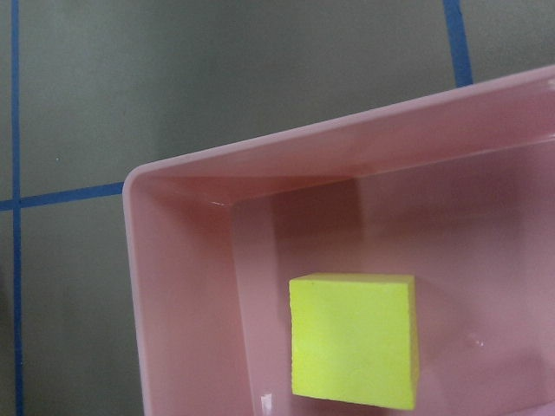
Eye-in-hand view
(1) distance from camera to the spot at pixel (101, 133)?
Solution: 37.7 cm
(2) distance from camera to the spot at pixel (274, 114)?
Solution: 31.0 cm
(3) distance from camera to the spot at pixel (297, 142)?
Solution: 19.1 cm
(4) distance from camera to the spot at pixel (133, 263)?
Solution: 21.2 cm
